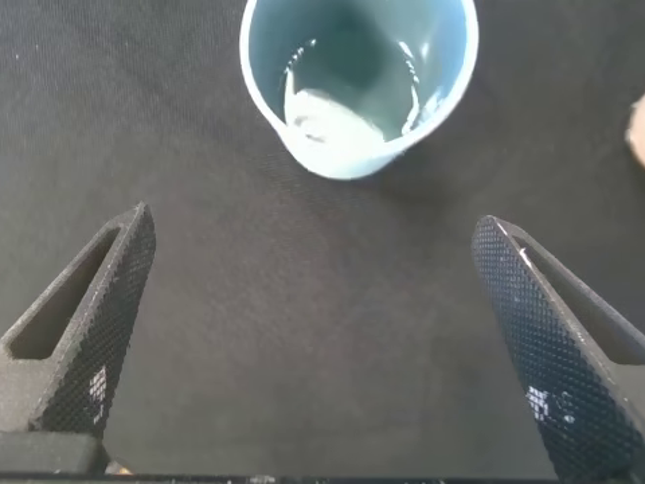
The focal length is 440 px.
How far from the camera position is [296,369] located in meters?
0.240

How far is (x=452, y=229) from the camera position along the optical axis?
0.781 ft

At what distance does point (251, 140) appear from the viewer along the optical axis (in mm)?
235

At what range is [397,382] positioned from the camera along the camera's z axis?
0.786ft

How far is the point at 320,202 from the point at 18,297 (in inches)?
7.26

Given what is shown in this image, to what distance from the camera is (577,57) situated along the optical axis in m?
0.236

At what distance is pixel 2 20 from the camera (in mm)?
233

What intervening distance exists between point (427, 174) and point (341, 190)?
0.046 meters

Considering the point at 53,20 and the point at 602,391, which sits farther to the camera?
the point at 53,20

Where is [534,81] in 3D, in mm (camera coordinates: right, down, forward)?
(109, -83, 236)

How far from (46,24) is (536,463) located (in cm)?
36.2

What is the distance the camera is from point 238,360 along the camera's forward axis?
0.240m

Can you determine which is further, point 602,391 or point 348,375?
point 348,375

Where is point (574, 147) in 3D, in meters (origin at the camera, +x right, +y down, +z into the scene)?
(0.130, -0.049, 0.237)

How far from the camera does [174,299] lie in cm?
23.8

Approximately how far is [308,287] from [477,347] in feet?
0.313

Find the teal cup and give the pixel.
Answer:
(358,81)
